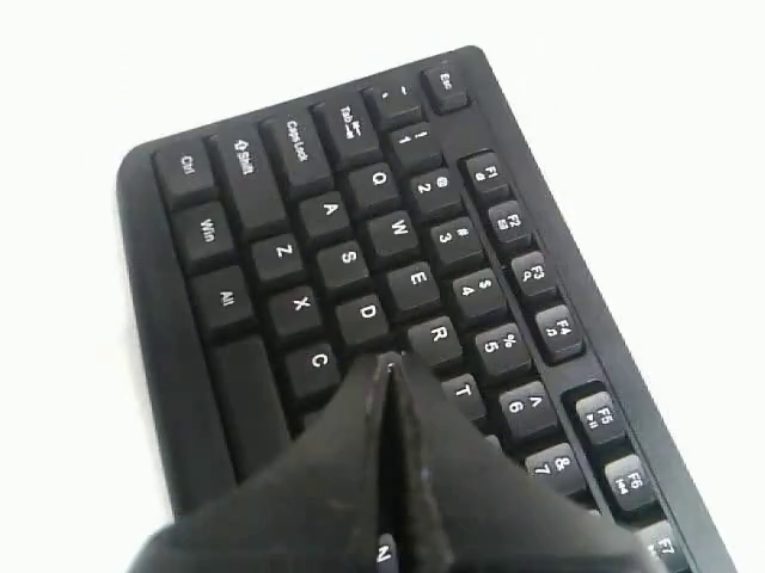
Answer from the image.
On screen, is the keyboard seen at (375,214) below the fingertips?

No

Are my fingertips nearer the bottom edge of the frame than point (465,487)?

No

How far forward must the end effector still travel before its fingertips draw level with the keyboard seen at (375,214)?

~8.7 cm

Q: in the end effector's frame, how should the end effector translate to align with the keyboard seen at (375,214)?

Left 0.3 cm and up 2.0 cm

